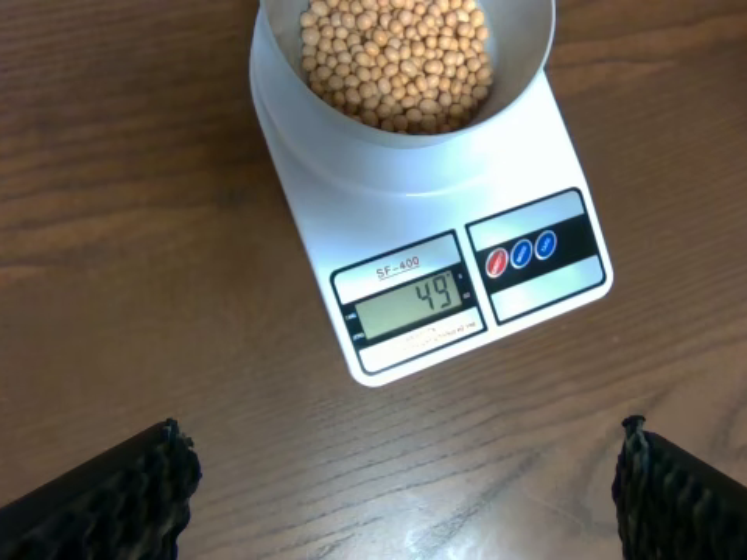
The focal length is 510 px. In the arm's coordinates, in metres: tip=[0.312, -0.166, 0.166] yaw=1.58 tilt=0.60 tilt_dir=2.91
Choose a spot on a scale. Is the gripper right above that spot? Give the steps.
Scale: at (448, 226)
Going straight down, the gripper lands at: (353, 385)
Gap right in the image ≈ 0.045 m
Gap up in the image ≈ 0.082 m
Image right, in the arm's axes = (cos(yaw), sin(yaw)) = (cos(1.58), sin(1.58)) = (-0.009, 1.000)
Image up, in the arm's axes = (-sin(yaw), cos(yaw)) = (-1.000, -0.009)
Move = gap right * image right + gap up * image up = 0.045 * (-0.009, 1.000) + 0.082 * (-1.000, -0.009) = (-0.082, 0.044) m
New position = tip + move = (0.312, -0.166) + (-0.082, 0.044) = (0.230, -0.122) m
Length of the move = sqrt((-0.082)^2 + 0.044^2) = 0.093 m
Lined up (within 0.02 m)? 0.093 >= 0.02, so no
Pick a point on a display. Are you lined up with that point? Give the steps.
Display: at (425, 297)
Going straight down, the gripper lands at: (353, 385)
Gap right in the image ≈ 0.034 m
Gap up in the image ≈ 0.046 m
Image right, in the arm's axes = (cos(yaw), sin(yaw)) = (cos(1.58), sin(1.58)) = (-0.009, 1.000)
Image up, in the arm's axes = (-sin(yaw), cos(yaw)) = (-1.000, -0.009)
Move = gap right * image right + gap up * image up = 0.034 * (-0.009, 1.000) + 0.046 * (-1.000, -0.009) = (-0.046, 0.034) m
New position = tip + move = (0.312, -0.166) + (-0.046, 0.034) = (0.266, -0.132) m
Length of the move = sqrt((-0.046)^2 + 0.034^2) = 0.057 m
Lined up (within 0.02 m)? 0.057 >= 0.02, so no
